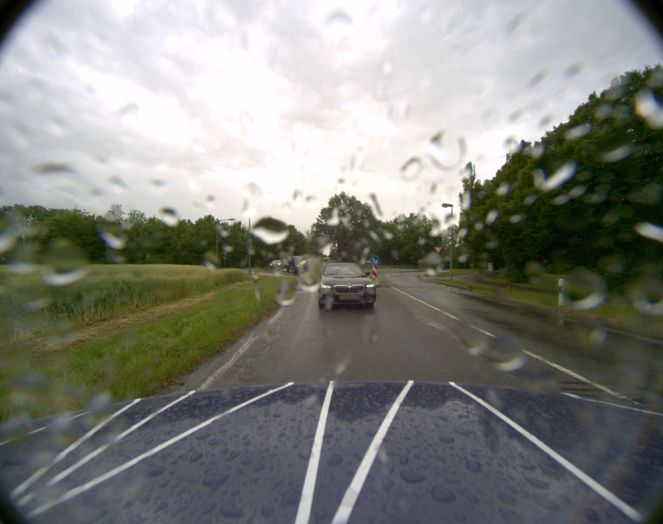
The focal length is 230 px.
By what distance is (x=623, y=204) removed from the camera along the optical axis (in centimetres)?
1059

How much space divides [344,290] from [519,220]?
12.3 meters

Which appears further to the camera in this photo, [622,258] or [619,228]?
[622,258]

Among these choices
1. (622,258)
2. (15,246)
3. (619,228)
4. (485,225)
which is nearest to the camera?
(619,228)

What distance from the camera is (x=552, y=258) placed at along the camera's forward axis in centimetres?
1477

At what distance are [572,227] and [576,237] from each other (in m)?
3.67

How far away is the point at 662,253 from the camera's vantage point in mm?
9928

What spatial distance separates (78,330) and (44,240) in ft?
230

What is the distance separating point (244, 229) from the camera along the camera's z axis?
179 ft

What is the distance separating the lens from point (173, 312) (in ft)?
25.1

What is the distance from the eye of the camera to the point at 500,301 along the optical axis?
9955mm

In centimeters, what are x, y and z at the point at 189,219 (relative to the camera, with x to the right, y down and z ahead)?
(-3491, -1096, 5683)

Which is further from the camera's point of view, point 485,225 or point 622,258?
point 485,225

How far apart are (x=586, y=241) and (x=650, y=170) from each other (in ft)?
12.3

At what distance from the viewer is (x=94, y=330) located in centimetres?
603

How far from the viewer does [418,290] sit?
13.5 metres

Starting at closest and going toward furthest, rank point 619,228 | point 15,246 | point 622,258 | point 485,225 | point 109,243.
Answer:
point 619,228 < point 622,258 < point 485,225 < point 109,243 < point 15,246

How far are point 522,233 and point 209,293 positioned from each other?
18279 millimetres

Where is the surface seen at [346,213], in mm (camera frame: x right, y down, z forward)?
(2139, -7859, 35767)

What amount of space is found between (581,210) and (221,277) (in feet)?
66.9

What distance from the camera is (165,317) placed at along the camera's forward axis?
7149 mm

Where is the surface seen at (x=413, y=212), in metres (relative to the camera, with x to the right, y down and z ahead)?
(22.73, -14.56, 65.45)
